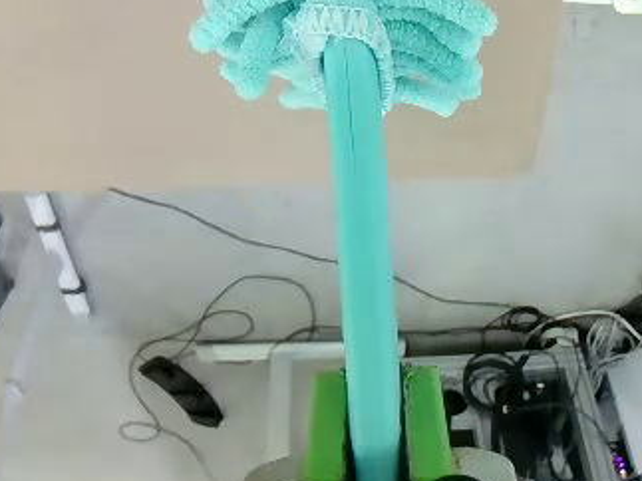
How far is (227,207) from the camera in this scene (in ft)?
5.582

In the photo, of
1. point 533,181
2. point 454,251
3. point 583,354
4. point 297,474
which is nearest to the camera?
point 297,474

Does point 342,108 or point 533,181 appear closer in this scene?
point 342,108

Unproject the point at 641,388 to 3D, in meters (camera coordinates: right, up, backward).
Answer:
(0.892, -0.423, -1.862)

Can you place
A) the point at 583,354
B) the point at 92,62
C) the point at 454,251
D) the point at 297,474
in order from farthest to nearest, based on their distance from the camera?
the point at 583,354 → the point at 454,251 → the point at 92,62 → the point at 297,474

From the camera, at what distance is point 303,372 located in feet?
6.701

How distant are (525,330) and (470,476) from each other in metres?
1.951

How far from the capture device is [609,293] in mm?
1884

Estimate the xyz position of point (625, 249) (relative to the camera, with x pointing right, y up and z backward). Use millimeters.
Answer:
(790, -29, -1769)

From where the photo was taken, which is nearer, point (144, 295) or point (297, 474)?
point (297, 474)

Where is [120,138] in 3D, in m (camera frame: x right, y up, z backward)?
(-0.148, 0.074, -0.513)

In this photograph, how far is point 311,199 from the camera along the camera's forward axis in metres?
1.688

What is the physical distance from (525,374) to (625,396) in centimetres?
30.1

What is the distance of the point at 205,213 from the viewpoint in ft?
5.624

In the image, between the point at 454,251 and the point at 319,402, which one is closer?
the point at 319,402

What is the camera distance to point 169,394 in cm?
217.2

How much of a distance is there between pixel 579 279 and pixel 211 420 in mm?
1221

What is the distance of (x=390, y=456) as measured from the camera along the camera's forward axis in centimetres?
12.1

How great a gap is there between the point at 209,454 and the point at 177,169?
2.154m

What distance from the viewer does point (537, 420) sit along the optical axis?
1.784 m

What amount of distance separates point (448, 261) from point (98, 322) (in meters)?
0.994

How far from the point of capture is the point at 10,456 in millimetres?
2604

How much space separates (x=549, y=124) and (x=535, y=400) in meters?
0.748
